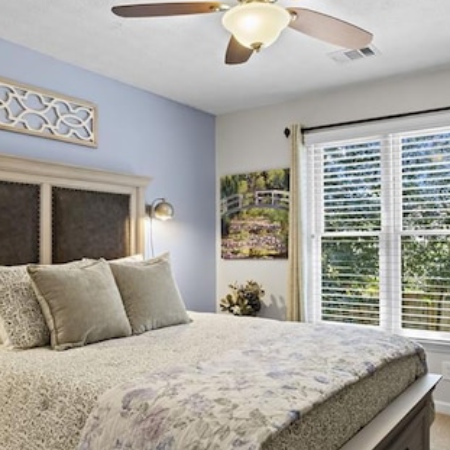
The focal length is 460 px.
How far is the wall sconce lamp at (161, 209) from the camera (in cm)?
388.7
